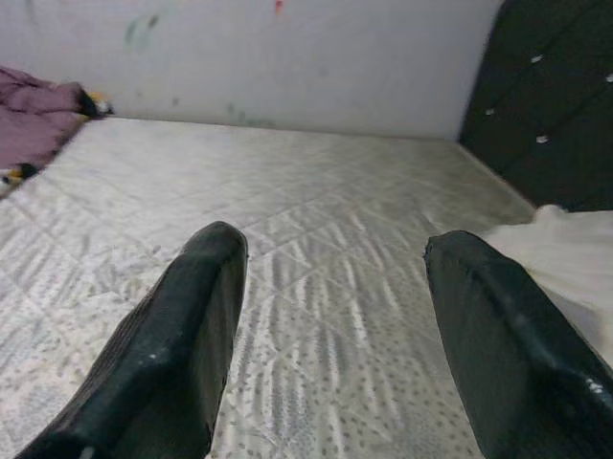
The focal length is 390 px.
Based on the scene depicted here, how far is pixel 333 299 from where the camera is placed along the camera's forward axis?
672 mm

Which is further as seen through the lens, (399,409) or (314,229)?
(314,229)

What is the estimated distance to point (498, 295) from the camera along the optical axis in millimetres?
69

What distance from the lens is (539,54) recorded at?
1.062 metres

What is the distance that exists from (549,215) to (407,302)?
1.037 feet

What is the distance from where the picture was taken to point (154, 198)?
891mm

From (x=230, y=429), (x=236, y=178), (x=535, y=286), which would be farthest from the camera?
(x=236, y=178)

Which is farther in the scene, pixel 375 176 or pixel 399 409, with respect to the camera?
pixel 375 176

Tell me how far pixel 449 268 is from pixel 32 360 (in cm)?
60.3

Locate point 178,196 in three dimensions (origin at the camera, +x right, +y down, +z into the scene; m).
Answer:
(-0.301, -0.068, 0.911)

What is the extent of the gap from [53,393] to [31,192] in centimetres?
56.3

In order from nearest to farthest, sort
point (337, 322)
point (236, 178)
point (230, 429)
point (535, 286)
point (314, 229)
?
point (535, 286), point (230, 429), point (337, 322), point (314, 229), point (236, 178)

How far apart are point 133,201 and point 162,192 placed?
0.231 feet

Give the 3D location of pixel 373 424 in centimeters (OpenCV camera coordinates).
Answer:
(8.3, 24.9, 48.8)

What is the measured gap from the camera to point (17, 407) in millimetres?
460

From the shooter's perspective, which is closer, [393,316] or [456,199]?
[393,316]

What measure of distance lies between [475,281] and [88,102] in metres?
1.435

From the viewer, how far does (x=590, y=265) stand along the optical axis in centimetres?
58.8

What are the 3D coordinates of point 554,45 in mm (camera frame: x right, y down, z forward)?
(643, -471, 1015)

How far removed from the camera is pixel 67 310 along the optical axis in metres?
0.589

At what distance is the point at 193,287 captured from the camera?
0.068m

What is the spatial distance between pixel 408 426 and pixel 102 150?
1025mm

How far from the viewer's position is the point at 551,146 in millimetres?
1009
